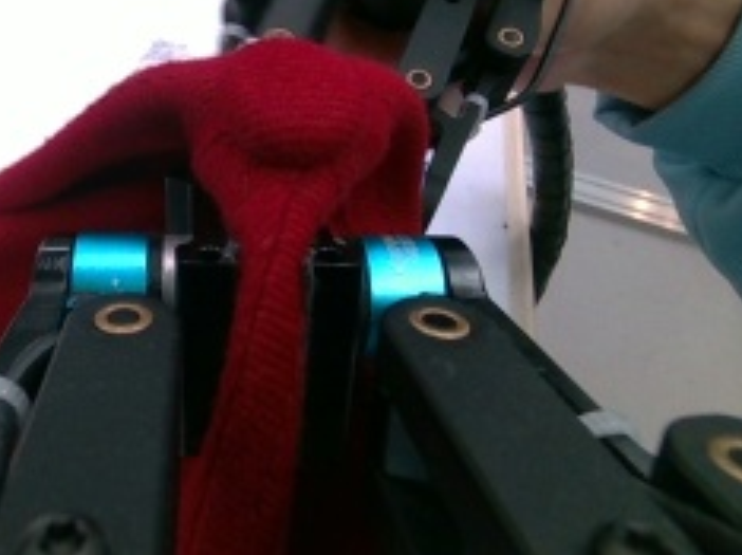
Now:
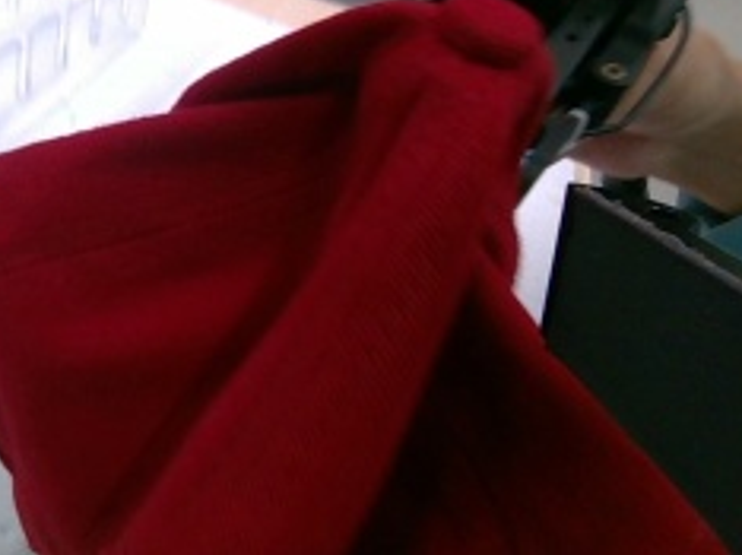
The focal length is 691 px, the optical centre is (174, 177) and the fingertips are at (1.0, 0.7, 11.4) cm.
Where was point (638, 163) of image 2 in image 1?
[555, 75]
